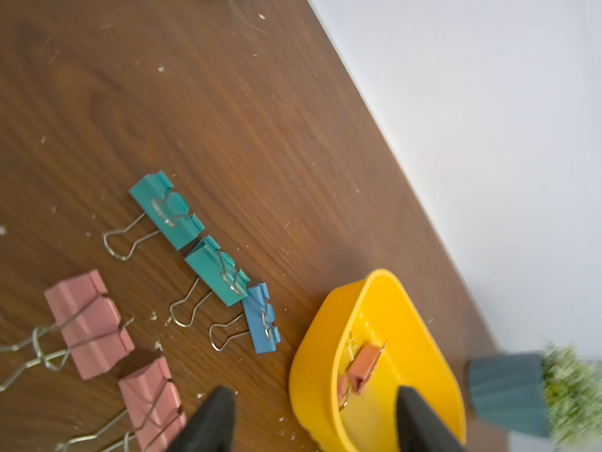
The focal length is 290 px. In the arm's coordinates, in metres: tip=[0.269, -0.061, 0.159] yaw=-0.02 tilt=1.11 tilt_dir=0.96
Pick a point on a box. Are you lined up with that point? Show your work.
Box: pixel (323, 349)
Spot straight below the gripper: (146, 371)
Error right in the picture ≈ 0.122 m
Error up in the picture ≈ 0.011 m
Picture right, in the arm's axes = (cos(yaw), sin(yaw)) = (cos(-0.02), sin(-0.02)) = (1.000, -0.020)
Picture up, in the arm's axes = (-sin(yaw), cos(yaw)) = (0.020, 1.000)
Move = error right × picture right + error up × picture up = 0.122 × (1.000, -0.020) + 0.011 × (0.020, 1.000) = (0.122, 0.009) m
Target = tip + move = (0.269, -0.061) + (0.122, 0.009) = (0.391, -0.052) m
Distance to move = √(0.122² + 0.009²) = 0.122 m
Lined up (within 0.02 m)? 0.122 ≥ 0.02, so no
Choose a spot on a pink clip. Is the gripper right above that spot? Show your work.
Pink clip: pixel (154, 398)
Spot straight below the gripper: (146, 371)
Error right in the picture ≈ 0.006 m
Error up in the picture ≈ -0.014 m
Picture right, in the arm's axes = (cos(yaw), sin(yaw)) = (cos(-0.02), sin(-0.02)) = (1.000, -0.020)
Picture up, in the arm's axes = (-sin(yaw), cos(yaw)) = (0.020, 1.000)
Move = error right × picture right + error up × picture up = 0.006 × (1.000, -0.020) + (-0.014) × (0.020, 1.000) = (0.006, -0.014) m
Target = tip + move = (0.269, -0.061) + (0.006, -0.014) = (0.275, -0.075) m
Distance to move = √(0.006² + (-0.014)²) = 0.015 m
Lined up (within 0.02 m)? 0.015 < 0.02, so yes
